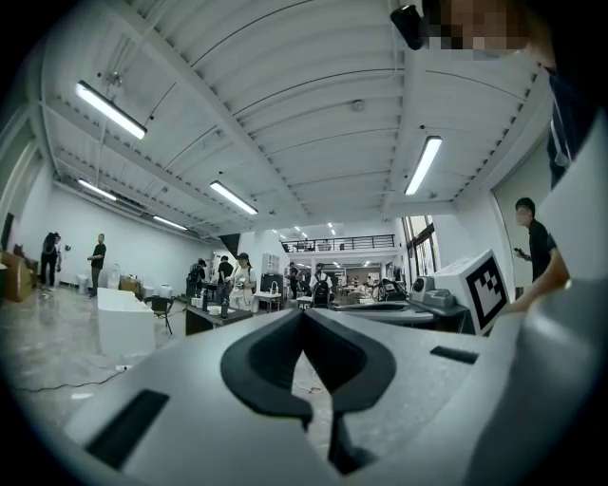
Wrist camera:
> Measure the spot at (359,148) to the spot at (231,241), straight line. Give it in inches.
Looks like 184.3 inches.
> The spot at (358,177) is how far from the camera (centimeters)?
231.8 centimeters, roughly.
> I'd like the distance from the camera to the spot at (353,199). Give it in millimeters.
It's about 3043 millimeters away.
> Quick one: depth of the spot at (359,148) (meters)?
1.705 meters.
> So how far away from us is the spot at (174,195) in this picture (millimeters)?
The depth is 2709 millimeters.
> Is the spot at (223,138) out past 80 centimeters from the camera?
yes
